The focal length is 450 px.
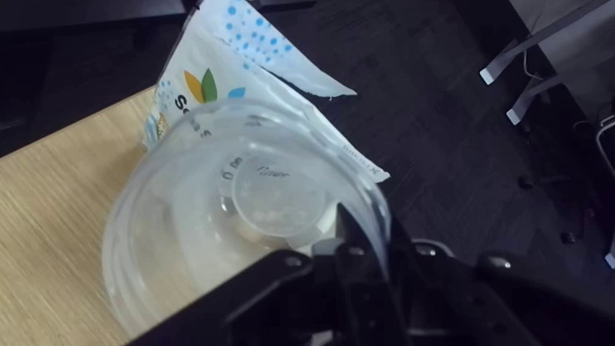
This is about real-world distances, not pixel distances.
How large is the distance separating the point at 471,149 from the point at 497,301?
8.218ft

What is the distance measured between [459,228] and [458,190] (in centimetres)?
21.3

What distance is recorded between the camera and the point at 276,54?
0.271 m

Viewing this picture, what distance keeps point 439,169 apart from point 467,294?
2194 mm

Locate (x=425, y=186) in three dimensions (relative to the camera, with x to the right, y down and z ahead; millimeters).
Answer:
(543, 65, 2083)

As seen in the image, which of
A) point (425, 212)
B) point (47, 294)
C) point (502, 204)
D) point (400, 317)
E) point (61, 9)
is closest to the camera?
point (400, 317)

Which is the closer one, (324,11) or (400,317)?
(400,317)

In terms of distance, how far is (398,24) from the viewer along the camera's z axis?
249.5cm

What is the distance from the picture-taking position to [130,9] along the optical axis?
0.373 metres

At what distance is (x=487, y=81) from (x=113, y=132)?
2.881 m

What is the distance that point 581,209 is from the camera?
2.998m

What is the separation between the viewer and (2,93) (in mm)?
363

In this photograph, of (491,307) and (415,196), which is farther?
(415,196)

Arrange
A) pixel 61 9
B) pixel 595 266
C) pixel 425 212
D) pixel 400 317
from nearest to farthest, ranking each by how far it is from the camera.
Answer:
pixel 400 317, pixel 61 9, pixel 425 212, pixel 595 266

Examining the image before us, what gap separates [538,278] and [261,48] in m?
0.197

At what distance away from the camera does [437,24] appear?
275.5cm

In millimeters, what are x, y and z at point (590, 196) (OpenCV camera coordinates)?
(1830, 150, 2973)

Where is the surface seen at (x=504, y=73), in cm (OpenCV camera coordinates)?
(132.4, -67.1, 307.7)

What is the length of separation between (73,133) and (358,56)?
76.43 inches

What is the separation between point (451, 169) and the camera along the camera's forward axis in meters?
2.271

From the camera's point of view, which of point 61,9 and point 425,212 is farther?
point 425,212

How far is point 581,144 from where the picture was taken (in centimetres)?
296.5

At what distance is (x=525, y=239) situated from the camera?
2449 millimetres
